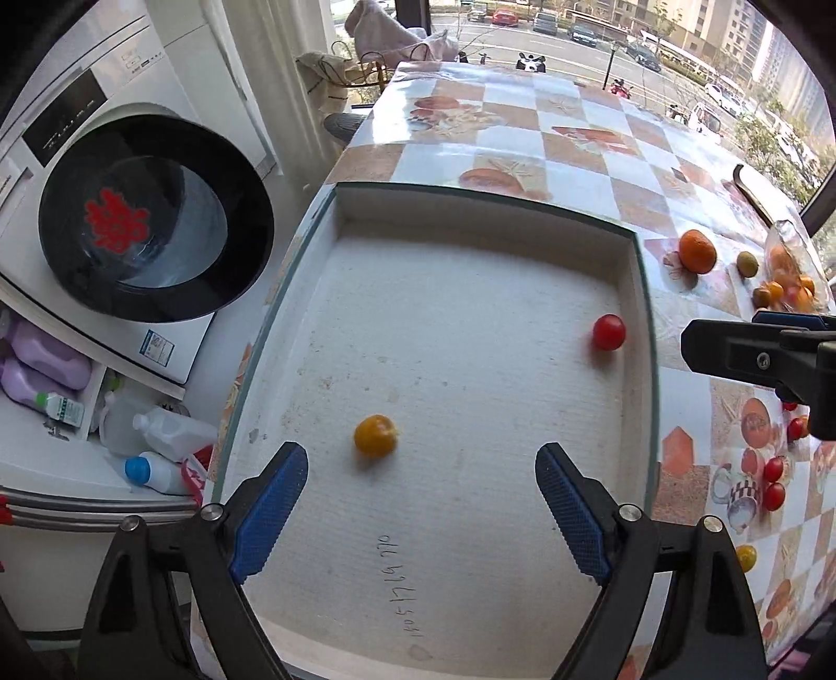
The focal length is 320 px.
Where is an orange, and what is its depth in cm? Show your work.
Position in the image: (375, 435)
Edges: (366, 417), (385, 455)
Span in pixels = √((385 − 366)² + (455 − 417)²) = 42 px
Actual span ≈ 2.1 cm
Distance = focal length × actual span ÷ span in pixels = 320 × 2.1 ÷ 42 = 16.0 cm
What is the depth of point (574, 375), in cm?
17.2
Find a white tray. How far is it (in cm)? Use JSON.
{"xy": [448, 313], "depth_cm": 19.0}
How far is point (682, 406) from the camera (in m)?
0.16
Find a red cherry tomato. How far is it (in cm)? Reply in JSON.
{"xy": [607, 331], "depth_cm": 16.4}
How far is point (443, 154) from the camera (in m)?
0.25
